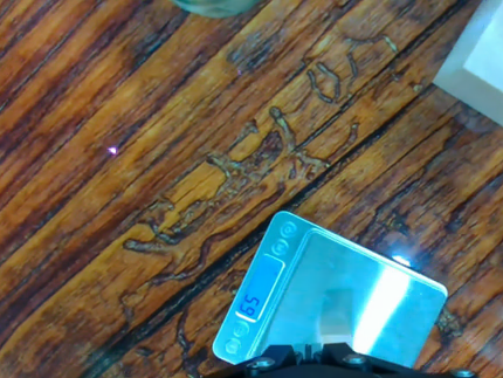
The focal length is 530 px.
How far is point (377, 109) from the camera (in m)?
0.336
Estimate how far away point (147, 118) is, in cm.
32.8
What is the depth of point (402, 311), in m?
0.343
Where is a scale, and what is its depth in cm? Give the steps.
Pixel: (326, 293)
Endpoints: (243, 280), (415, 359)
Size in pixels = √((415 − 243)² + (359 − 280)²) = 189 px
Real size ≈ 12.4 cm
Depth = focal length × real size / size in pixels = 530 × 12.4 / 189 = 34.8 cm
